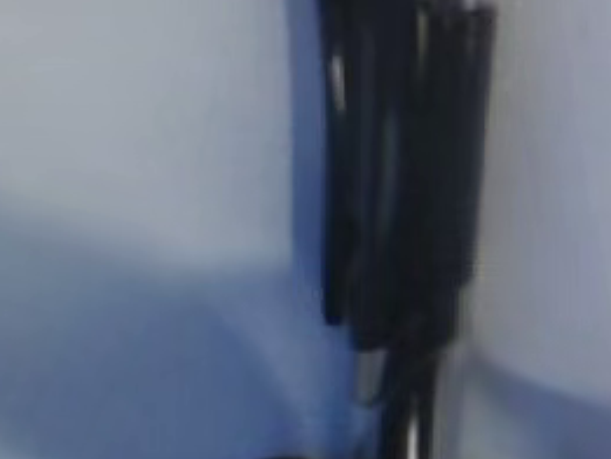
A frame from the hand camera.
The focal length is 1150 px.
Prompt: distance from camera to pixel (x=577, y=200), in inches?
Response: 4.3 inches.

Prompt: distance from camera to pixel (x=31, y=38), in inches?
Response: 4.0 inches.

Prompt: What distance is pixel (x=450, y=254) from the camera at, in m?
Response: 0.101 meters.

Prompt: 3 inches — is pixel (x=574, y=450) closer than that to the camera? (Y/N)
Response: N.

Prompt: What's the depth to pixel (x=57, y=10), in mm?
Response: 101 millimeters.

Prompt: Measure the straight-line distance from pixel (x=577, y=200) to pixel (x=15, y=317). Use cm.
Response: 5.4 centimeters.

